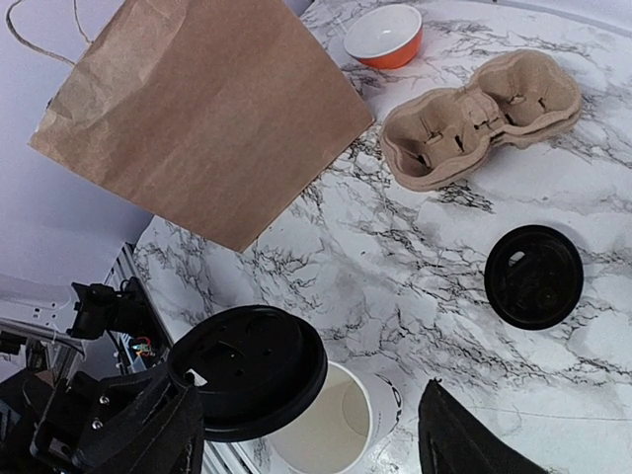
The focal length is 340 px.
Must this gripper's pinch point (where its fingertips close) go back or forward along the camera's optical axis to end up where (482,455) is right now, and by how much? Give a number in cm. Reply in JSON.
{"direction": "back", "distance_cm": 3.9}

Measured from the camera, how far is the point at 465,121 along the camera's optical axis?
29.4cm

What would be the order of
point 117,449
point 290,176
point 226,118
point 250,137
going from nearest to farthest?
point 117,449
point 226,118
point 250,137
point 290,176

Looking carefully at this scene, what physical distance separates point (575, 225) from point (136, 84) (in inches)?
16.40

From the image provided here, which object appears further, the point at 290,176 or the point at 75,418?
the point at 290,176

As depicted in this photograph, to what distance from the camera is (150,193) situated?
341 mm

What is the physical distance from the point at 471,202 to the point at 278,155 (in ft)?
0.721

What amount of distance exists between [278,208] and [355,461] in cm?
32.6

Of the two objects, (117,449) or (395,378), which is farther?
(395,378)

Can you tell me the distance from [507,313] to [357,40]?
402 millimetres

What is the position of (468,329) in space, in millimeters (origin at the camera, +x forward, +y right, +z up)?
(276, 145, -86)

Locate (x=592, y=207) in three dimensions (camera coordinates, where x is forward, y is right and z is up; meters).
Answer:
(0.241, 0.268, 0.025)

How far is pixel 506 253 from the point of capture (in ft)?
0.872

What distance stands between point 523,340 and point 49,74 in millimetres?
774

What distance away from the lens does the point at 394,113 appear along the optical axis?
0.336 metres

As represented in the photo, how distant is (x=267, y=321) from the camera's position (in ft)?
0.576

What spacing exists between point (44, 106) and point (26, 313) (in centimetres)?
37.3

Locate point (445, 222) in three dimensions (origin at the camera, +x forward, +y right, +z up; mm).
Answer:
(325, 139, 12)

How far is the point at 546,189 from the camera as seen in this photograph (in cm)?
27.4

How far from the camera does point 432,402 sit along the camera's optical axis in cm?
8.4

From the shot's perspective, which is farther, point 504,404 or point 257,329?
point 504,404

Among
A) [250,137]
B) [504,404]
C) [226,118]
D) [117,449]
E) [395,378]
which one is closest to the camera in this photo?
[117,449]

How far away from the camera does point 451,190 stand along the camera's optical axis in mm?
332

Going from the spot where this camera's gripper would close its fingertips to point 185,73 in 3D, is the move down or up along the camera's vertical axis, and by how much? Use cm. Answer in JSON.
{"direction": "up", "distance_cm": 19.8}

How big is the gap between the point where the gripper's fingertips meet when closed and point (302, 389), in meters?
0.053

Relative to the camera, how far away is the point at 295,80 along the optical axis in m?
0.333

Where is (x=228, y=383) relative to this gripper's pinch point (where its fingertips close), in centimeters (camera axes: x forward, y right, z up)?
(4.5, -3.6, -1.4)
